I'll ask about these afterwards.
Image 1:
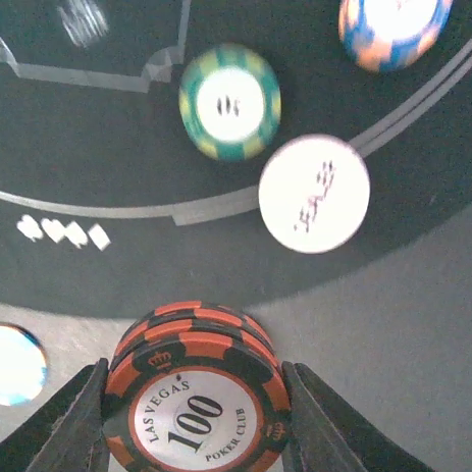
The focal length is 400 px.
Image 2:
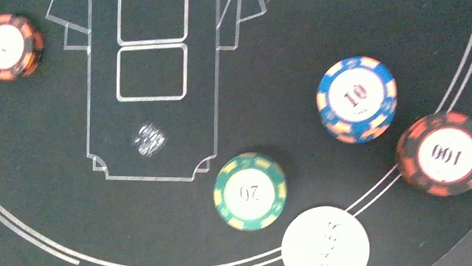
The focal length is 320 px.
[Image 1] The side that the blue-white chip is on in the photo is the left.
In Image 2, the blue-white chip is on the right.
